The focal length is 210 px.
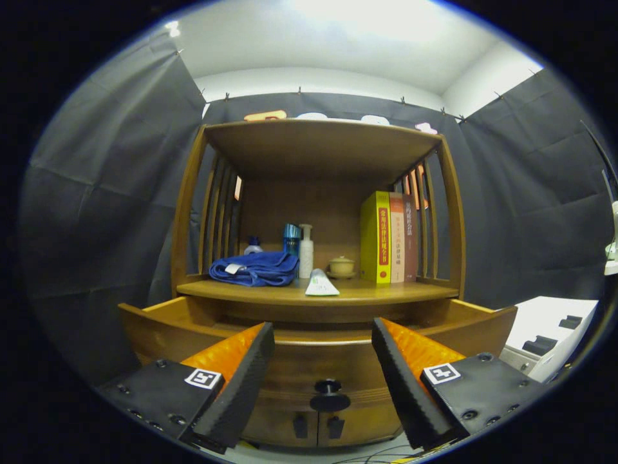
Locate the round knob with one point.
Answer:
(327,387)

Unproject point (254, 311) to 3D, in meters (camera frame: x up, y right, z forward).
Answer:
(-0.220, -0.135, 0.469)

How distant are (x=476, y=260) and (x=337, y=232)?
0.90 metres

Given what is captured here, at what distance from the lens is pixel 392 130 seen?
38.9 cm

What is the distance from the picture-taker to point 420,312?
0.40 meters

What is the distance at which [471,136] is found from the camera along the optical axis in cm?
106.0

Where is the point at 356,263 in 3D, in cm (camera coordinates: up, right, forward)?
(-11.6, 15.3, 66.6)

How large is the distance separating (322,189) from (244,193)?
0.28m

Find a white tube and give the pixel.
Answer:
[322,284]

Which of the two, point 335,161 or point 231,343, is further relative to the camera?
point 335,161

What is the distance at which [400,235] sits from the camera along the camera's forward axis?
515 mm

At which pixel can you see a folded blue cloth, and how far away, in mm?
(255, 268), 423 mm

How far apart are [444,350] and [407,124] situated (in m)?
1.49

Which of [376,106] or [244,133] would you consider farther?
[376,106]

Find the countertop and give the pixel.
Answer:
[393,292]

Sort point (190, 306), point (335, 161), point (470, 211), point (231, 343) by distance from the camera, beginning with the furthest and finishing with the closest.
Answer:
point (470, 211), point (335, 161), point (190, 306), point (231, 343)

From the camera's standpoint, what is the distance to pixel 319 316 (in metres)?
0.46

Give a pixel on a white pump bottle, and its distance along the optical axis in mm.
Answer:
[306,252], 627 mm

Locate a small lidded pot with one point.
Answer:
(342,267)

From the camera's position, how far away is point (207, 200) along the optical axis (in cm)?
45.1

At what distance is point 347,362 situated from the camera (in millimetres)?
178

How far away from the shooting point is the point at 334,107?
113.2cm

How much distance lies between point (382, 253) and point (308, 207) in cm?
31.9
